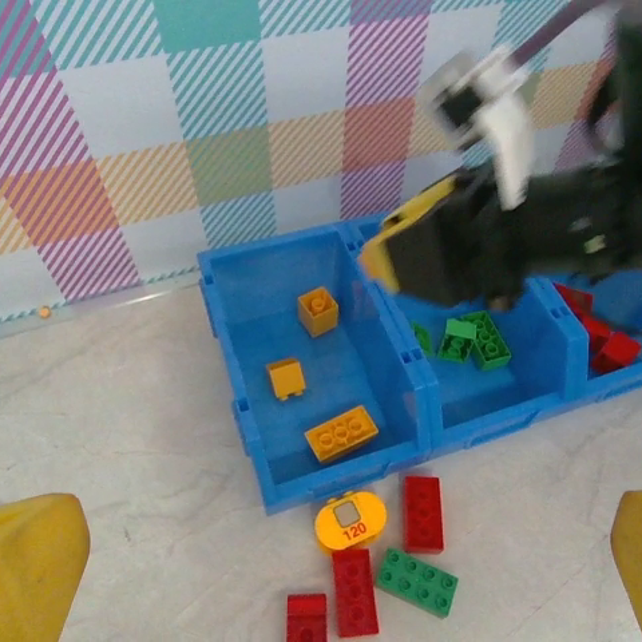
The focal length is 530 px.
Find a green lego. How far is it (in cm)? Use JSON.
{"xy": [407, 578], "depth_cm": 43.7}
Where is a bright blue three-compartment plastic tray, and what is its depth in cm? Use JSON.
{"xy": [434, 407], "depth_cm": 44.9}
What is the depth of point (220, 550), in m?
0.459
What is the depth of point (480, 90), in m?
0.254
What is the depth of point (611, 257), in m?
0.264
